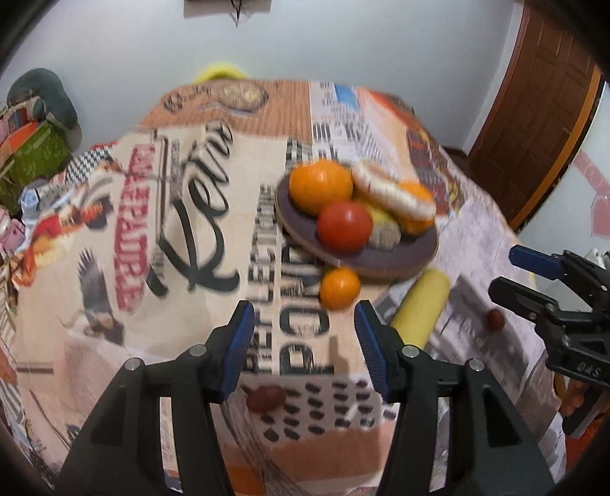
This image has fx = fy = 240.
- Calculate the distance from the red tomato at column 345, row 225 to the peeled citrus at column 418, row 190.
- 11 centimetres.
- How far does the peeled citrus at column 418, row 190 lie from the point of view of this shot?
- 24 centimetres.
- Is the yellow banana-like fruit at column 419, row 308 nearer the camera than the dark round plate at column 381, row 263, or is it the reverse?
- The yellow banana-like fruit.
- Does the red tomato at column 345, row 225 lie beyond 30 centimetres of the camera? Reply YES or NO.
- NO.
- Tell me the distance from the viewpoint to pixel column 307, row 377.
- 15 centimetres.
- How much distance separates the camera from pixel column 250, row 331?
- 11 centimetres.
